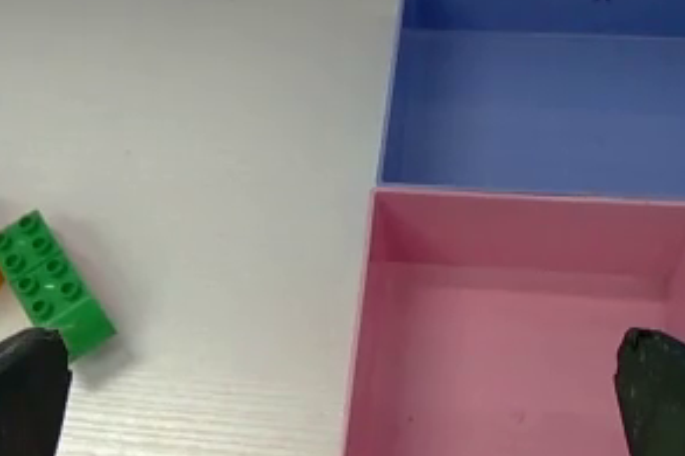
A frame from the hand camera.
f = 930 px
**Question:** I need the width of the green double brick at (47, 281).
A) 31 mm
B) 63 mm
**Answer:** A

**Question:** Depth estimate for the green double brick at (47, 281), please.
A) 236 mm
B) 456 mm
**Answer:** B

